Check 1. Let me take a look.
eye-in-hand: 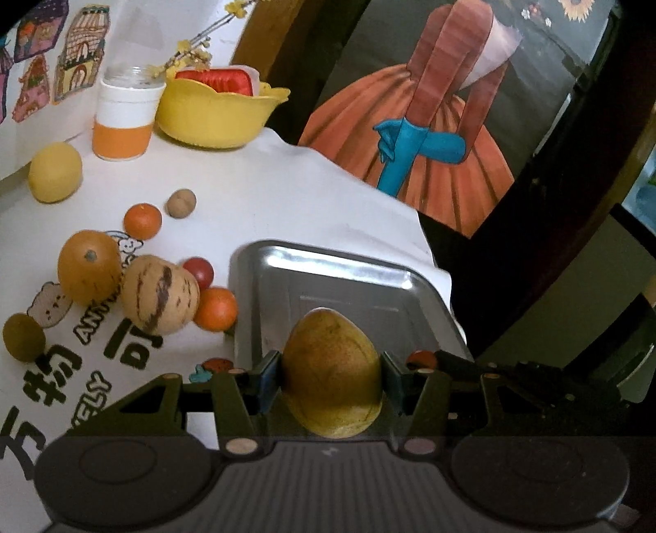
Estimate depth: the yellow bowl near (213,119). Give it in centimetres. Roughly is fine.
32 cm
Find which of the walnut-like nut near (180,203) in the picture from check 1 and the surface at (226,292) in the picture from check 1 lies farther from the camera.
the walnut-like nut near (180,203) in the picture from check 1
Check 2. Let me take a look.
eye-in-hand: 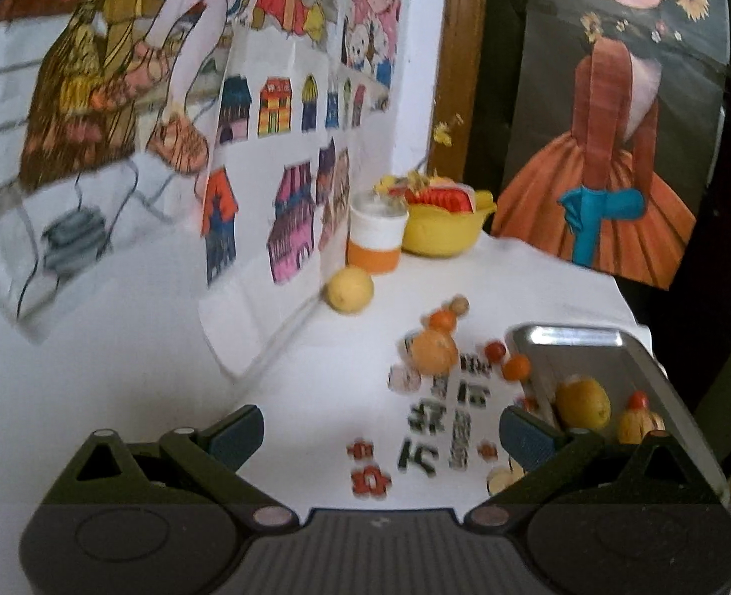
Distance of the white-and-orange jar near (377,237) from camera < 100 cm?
yes
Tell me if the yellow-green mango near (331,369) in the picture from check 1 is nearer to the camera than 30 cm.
yes
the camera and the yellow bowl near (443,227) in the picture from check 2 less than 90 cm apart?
yes
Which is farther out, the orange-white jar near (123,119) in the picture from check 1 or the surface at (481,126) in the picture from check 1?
the surface at (481,126) in the picture from check 1
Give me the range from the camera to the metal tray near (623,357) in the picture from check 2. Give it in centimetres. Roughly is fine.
41 cm
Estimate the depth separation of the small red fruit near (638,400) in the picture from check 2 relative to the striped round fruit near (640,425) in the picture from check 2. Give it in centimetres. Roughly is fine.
6 cm
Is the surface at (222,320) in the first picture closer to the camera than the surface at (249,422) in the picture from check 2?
no
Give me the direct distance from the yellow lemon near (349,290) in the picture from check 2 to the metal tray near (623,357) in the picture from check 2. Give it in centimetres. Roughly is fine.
38 cm
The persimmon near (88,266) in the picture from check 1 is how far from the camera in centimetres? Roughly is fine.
14 cm
